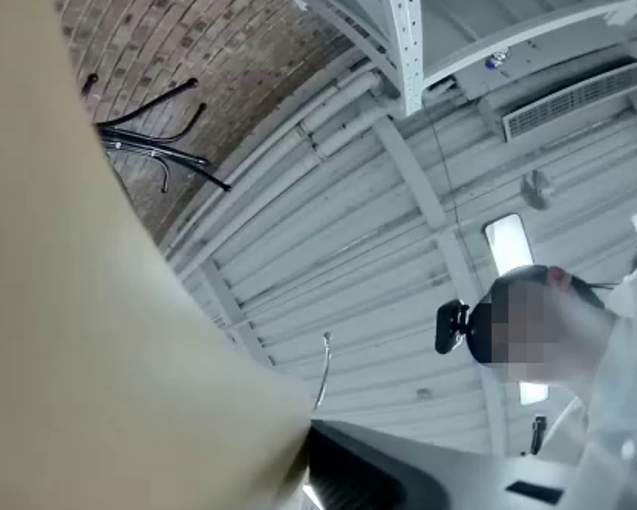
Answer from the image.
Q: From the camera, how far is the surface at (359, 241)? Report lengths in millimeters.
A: 1800 millimeters
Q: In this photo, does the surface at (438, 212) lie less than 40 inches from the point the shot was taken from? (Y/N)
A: N
